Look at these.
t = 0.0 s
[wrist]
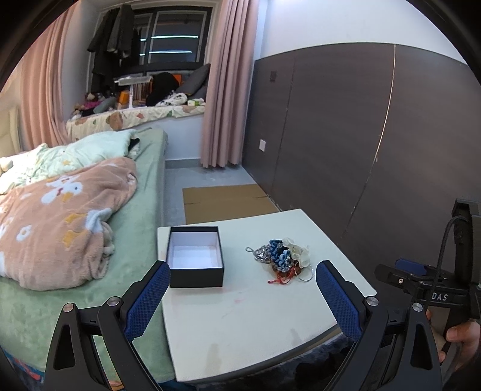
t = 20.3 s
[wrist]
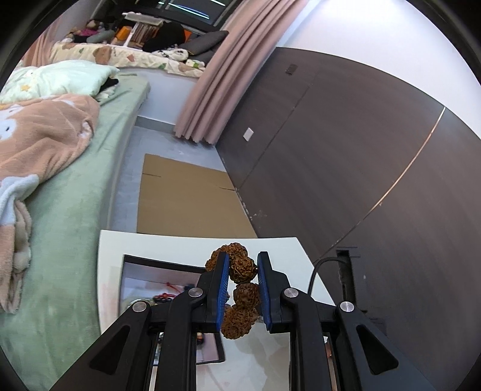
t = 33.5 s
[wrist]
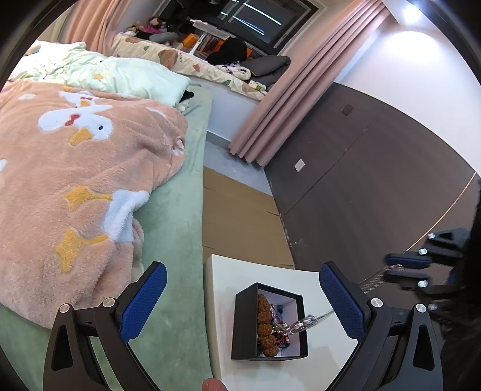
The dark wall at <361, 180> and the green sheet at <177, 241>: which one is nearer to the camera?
the green sheet
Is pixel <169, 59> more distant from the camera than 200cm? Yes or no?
no
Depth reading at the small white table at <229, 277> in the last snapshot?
31.2cm
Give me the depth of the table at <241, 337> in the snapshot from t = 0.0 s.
25.4cm
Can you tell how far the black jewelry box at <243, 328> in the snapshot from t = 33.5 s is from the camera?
22.4cm
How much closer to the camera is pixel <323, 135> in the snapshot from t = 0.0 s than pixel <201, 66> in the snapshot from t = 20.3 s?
30.5cm
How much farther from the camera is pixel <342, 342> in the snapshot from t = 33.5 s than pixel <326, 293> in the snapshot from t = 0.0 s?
23.7cm
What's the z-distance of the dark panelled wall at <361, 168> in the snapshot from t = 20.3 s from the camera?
65.5cm
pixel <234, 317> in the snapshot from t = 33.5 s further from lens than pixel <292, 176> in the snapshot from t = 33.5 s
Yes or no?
no
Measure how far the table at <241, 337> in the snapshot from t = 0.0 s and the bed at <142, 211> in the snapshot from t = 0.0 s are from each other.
44.3cm
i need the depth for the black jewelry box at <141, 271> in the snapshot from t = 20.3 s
18.9cm
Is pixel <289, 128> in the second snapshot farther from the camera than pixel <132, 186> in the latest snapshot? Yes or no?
yes
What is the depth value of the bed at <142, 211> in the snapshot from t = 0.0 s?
50.5cm
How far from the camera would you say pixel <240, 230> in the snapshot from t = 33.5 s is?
111.0cm
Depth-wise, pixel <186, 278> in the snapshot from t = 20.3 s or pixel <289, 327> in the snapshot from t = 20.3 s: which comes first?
pixel <289, 327> in the snapshot from t = 20.3 s
